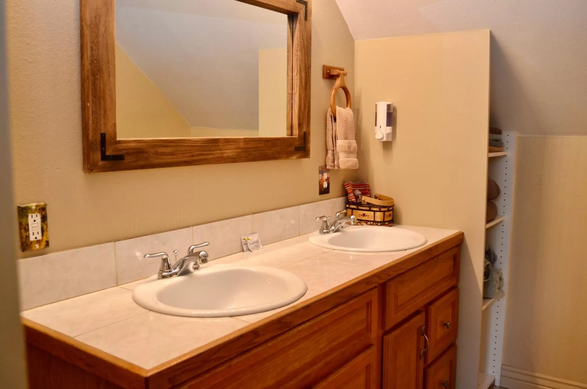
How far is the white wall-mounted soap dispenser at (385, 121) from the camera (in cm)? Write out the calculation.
Opposite edges: (384, 101), (383, 141)
Actual span ≈ 18.2 cm
Apparent span = sqrt((384 - 383)^2 + (141 - 101)^2) = 40 px
Focal length ≈ 540 px
Distance from the camera = focal length * actual span / apparent span = 540 * 18.2 / 40 = 245.7 cm
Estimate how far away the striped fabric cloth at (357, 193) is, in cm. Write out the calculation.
Opposite edges: (345, 191), (370, 191)
Actual span ≈ 11.7 cm
Apparent span = 370 - 345 = 25 px
Distance from the camera = focal length * actual span / apparent span = 540 * 11.7 / 25 = 252.7 cm
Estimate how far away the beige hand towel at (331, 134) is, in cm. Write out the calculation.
Opposite edges: (330, 108), (331, 168)
Actual span ≈ 26.3 cm
Apparent span = sqrt((331 - 330)^2 + (168 - 108)^2) = 60 px
Distance from the camera = focal length * actual span / apparent span = 540 * 26.3 / 60 = 236.7 cm
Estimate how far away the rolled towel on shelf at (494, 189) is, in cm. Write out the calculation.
Opposite edges: (490, 177), (489, 200)
Actual span ≈ 11.3 cm
Apparent span = sqrt((490 - 489)^2 + (200 - 177)^2) = 23 px
Distance from the camera = focal length * actual span / apparent span = 540 * 11.3 / 23 = 265.3 cm
